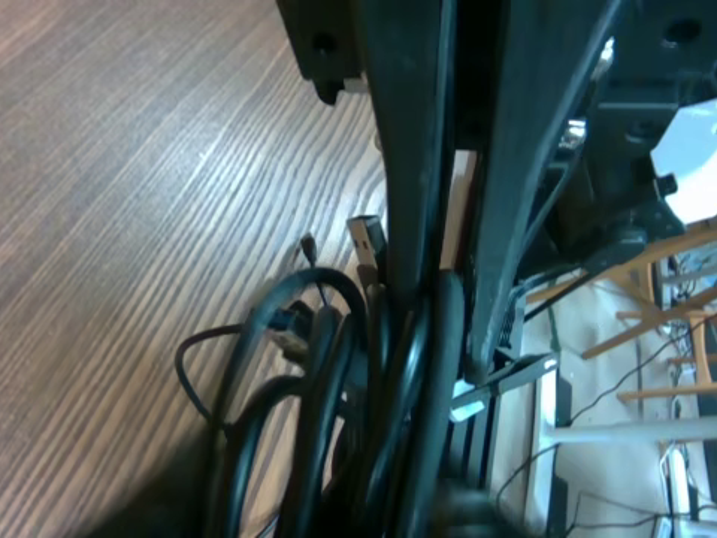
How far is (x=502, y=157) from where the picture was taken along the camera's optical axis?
80mm

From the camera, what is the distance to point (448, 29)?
0.08 metres

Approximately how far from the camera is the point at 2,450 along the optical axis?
206 millimetres

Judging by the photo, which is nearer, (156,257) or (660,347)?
(156,257)

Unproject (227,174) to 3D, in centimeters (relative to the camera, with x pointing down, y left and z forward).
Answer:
(-6.5, 9.0, 32.6)

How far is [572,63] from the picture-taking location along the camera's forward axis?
0.248 ft

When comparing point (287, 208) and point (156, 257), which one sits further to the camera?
point (287, 208)

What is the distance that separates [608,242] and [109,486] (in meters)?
0.34

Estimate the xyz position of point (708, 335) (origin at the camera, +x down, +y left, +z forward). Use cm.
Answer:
(31.1, -163.4, 238.0)

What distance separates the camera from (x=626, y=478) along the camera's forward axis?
6.546ft

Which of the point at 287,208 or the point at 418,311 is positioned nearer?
the point at 418,311

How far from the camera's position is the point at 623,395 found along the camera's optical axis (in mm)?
2239

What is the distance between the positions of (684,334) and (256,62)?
2667 mm

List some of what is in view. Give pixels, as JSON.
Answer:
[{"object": "small silvery plug", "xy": [363, 238]}]

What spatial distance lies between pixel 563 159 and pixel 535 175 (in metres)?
0.04

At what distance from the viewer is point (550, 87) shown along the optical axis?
3.01 inches

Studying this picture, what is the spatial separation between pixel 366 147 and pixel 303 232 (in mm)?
115

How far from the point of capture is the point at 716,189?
309mm
